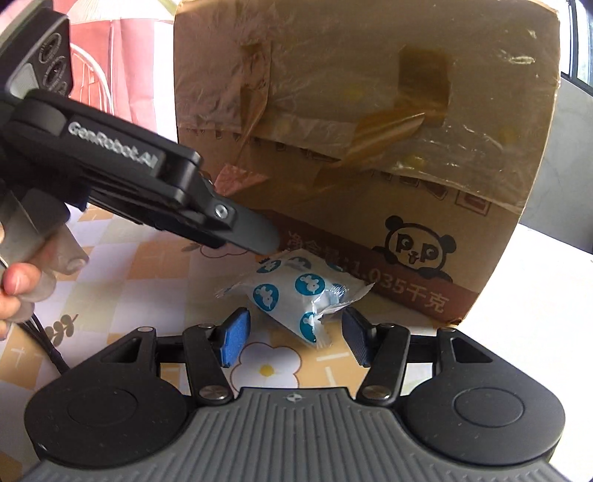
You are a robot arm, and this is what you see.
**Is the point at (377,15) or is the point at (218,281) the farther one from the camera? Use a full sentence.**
Seen from the camera, of the point at (377,15) and the point at (218,281) the further one is the point at (218,281).

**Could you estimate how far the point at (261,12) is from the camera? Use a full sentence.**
The estimated depth of the point at (261,12) from the camera is 5.2 in.

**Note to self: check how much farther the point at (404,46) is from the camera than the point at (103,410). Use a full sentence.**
The point at (404,46) is farther from the camera than the point at (103,410) by 2.5 in.

